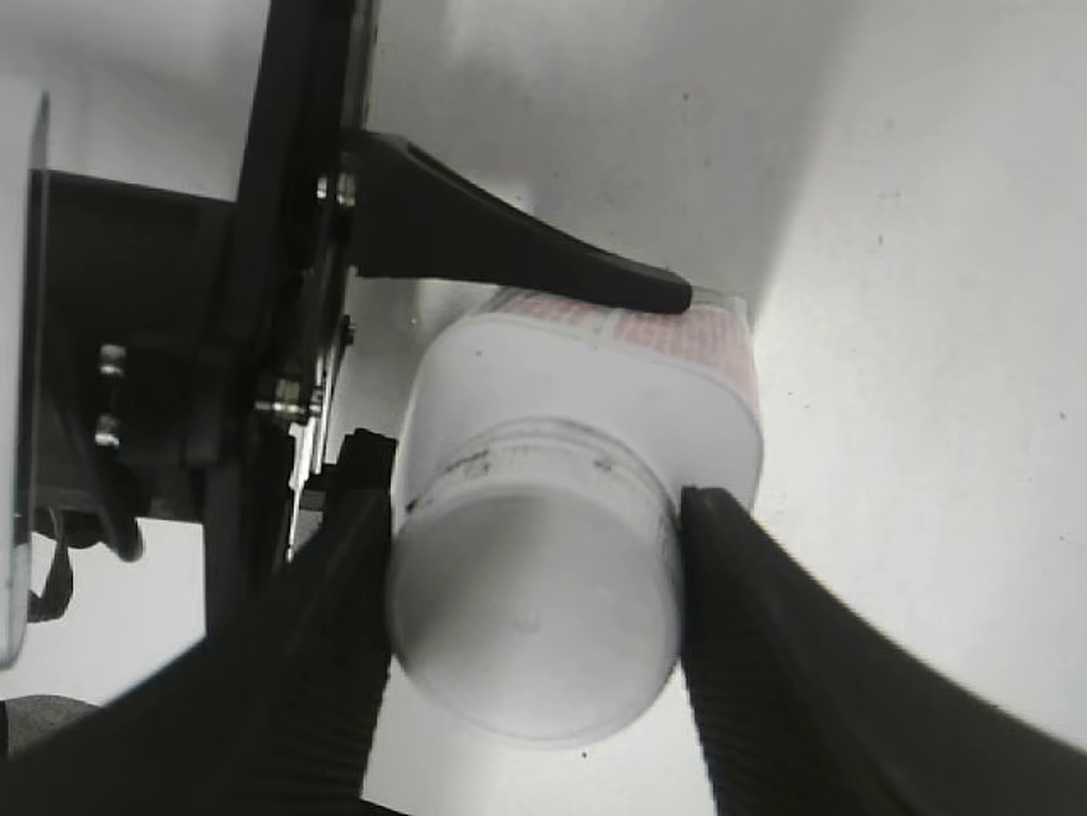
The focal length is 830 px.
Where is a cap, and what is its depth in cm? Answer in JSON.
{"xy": [534, 621], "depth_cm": 10.6}
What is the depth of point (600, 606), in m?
0.10
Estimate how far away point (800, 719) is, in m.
0.07
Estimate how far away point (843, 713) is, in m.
0.07
